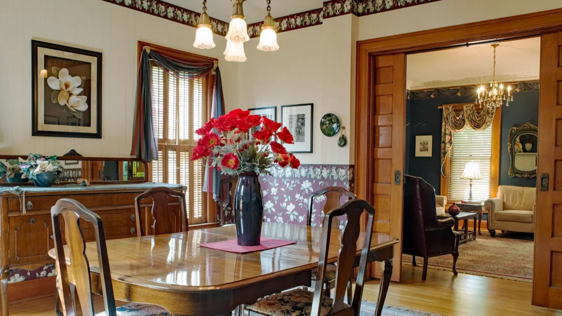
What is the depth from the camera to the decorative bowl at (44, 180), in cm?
358.0
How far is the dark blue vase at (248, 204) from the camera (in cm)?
227.1
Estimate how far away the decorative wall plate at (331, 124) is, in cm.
464.8
